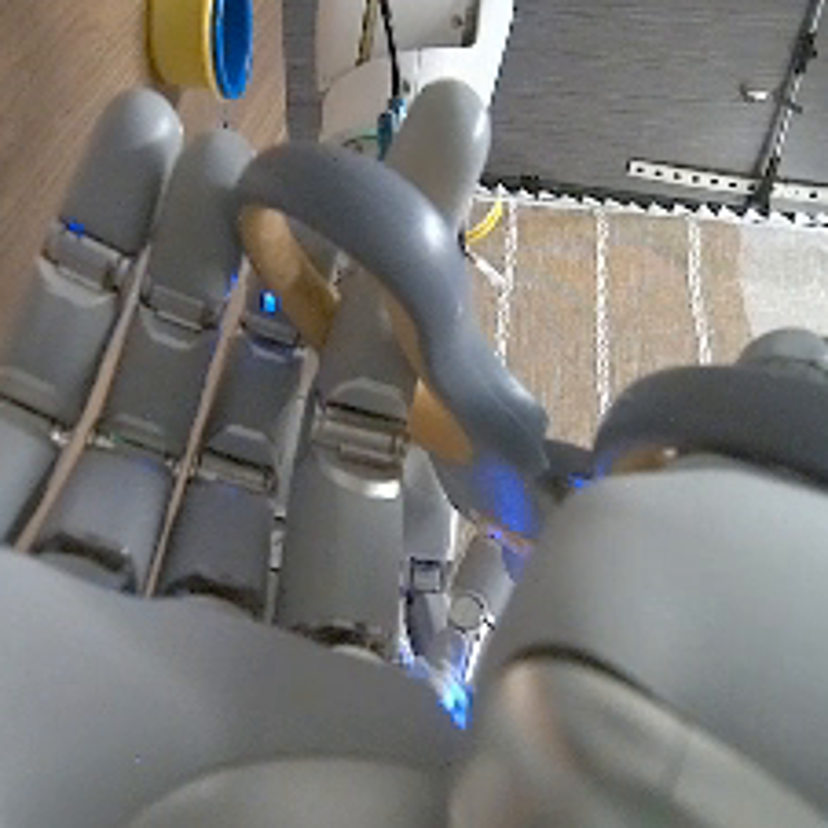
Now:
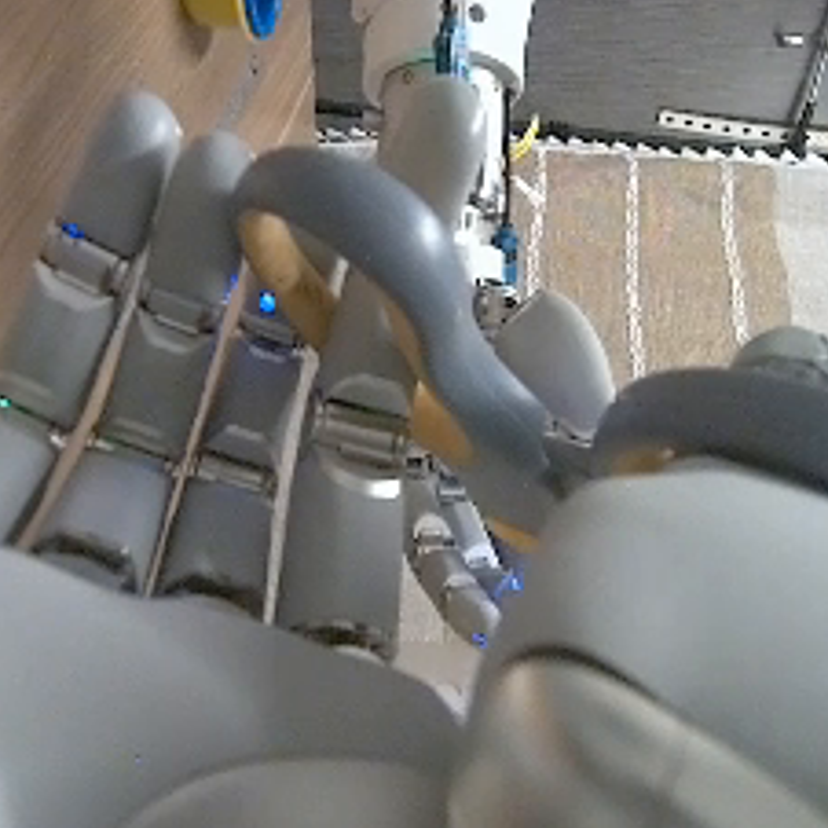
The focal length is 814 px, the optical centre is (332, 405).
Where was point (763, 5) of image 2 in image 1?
[729, 61]
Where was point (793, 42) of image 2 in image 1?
[757, 97]
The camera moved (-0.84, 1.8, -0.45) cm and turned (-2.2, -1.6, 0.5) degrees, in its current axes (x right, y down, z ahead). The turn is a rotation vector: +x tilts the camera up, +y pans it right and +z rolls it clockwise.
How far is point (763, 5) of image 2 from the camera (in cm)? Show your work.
Match in image 1: (729, 61)
Lens distortion: small, but non-square pixels can throw off triangulation
Estimated depth ≈ 188.4 cm
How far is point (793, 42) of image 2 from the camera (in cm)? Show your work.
Match in image 1: (757, 97)
Lens distortion: small, but non-square pixels can throw off triangulation
Estimated depth ≈ 191.2 cm
